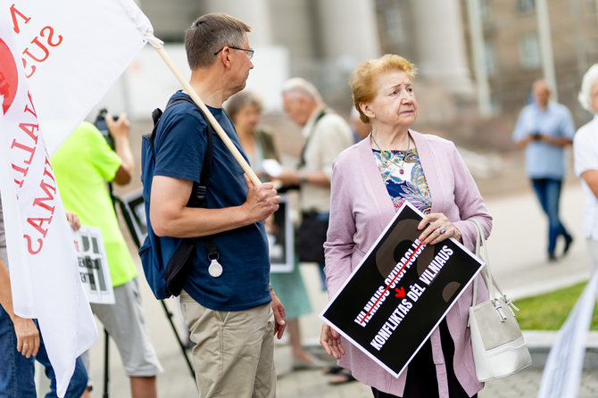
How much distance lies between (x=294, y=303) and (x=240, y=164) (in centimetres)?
365

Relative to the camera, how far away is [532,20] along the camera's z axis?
58.3 metres

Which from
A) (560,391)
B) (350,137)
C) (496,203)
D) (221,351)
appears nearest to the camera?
(560,391)

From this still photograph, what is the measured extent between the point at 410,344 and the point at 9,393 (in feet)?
6.09

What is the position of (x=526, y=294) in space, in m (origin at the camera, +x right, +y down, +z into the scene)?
(2.24, 0.94, 8.51)

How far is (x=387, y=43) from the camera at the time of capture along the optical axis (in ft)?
194

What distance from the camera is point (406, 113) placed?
3729mm

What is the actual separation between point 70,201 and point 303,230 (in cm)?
221

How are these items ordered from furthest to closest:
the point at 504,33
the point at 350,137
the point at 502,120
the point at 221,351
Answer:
1. the point at 504,33
2. the point at 502,120
3. the point at 350,137
4. the point at 221,351

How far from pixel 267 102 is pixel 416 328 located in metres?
23.5

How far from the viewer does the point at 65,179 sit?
4.87 metres

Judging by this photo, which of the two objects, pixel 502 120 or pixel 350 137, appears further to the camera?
pixel 502 120

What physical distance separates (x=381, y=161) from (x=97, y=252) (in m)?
1.89

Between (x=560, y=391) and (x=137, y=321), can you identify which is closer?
(x=560, y=391)

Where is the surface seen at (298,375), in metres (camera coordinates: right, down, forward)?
(0.00, 1.39, 6.81)

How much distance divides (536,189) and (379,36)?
163ft

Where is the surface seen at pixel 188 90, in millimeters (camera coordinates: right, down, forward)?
(-440, -433, 3451)

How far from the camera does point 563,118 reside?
11438mm

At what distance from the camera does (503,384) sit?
19.5 ft

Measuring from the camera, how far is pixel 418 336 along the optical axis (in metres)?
3.55

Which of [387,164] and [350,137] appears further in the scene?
[350,137]

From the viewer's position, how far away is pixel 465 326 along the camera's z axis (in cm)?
364

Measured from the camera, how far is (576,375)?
2082mm
